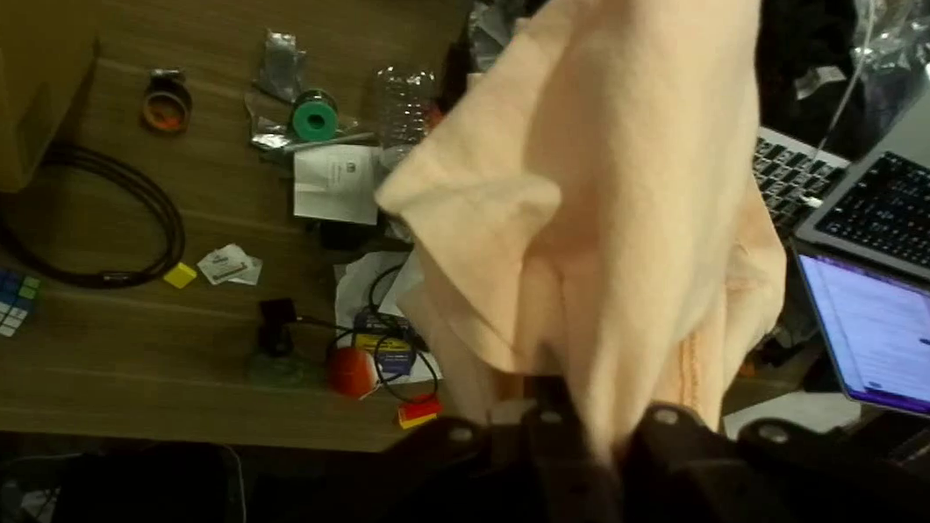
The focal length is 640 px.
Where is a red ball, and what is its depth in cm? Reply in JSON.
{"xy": [351, 371], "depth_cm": 97.9}
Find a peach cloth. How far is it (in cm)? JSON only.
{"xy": [645, 159], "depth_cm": 12.1}
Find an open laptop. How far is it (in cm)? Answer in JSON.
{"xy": [900, 325], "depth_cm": 80.4}
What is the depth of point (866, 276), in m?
0.832
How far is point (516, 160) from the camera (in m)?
0.142
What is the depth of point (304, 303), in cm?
93.4
